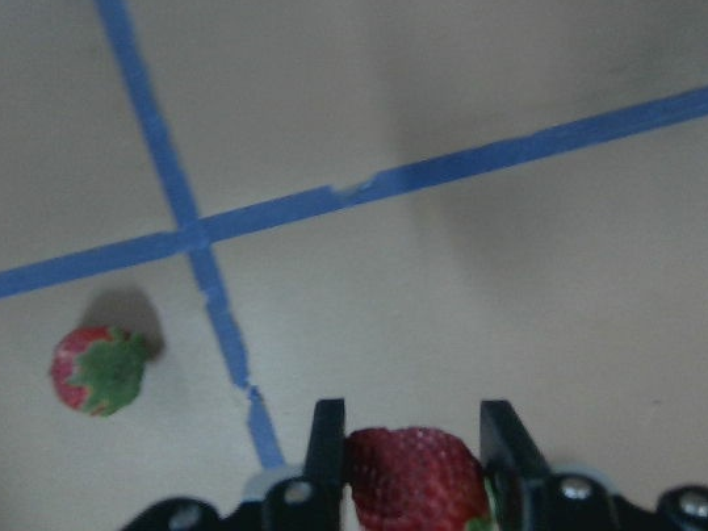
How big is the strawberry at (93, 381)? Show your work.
Actual span ≈ 3.0 cm
Edges: (87, 413), (106, 326)
Span in the image = √((106 − 87)² + (413 − 326)²) = 89 px
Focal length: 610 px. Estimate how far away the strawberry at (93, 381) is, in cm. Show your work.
Depth = focal length × actual span ÷ span in the image = 610 × 3.0 ÷ 89 = 20.6 cm
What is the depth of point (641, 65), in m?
0.207
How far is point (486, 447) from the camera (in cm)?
15.4
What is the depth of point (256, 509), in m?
0.110
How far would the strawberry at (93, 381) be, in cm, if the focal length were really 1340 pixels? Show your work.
Depth = focal length × actual span ÷ span in the image = 1340 × 3.0 ÷ 89 = 45.2 cm
